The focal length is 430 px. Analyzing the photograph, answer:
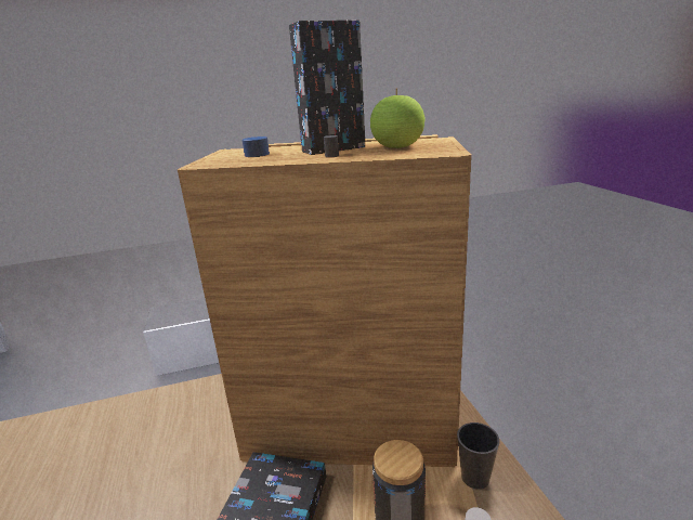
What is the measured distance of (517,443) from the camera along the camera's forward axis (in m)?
2.008

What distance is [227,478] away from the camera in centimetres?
80.8

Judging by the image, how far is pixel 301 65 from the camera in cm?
62.0

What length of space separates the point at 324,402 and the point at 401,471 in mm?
195

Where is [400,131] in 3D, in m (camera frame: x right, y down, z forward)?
(0.078, -0.186, 0.630)

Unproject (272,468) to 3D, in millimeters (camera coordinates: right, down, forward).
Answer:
(-133, 374, 778)

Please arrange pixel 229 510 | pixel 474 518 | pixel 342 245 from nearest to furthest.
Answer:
pixel 474 518 < pixel 342 245 < pixel 229 510

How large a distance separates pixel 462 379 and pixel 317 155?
6.854 ft

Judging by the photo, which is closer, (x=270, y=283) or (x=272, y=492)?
(x=270, y=283)

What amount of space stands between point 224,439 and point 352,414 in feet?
1.009

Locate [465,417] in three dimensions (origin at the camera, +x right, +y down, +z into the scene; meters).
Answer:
(0.248, 0.330, 0.909)

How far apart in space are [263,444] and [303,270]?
37.6cm

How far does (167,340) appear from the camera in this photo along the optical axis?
2.591 metres

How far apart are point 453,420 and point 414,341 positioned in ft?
0.577

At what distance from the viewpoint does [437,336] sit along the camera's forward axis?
2.265ft

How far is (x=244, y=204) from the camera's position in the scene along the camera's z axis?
24.86 inches

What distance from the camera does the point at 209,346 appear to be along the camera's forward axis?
8.788ft

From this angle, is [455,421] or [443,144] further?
[455,421]

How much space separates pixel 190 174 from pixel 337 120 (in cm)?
23.3

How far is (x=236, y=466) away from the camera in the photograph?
2.729 feet

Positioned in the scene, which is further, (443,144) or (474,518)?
(443,144)

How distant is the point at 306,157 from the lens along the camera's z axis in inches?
25.49

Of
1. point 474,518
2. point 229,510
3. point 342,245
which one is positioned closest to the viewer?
point 474,518
